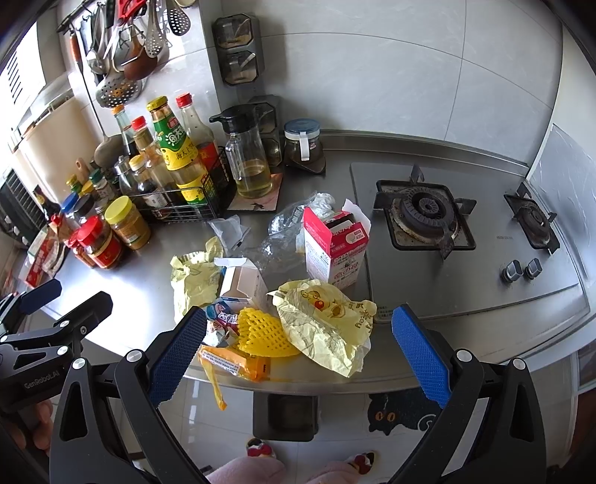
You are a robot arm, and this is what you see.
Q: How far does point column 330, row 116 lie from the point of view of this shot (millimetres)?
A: 539
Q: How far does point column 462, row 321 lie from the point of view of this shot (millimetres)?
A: 289
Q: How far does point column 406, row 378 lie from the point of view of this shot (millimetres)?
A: 255
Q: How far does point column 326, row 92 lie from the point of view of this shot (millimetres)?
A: 485
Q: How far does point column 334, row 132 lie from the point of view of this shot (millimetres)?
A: 569
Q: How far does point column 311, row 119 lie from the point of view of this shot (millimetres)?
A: 509
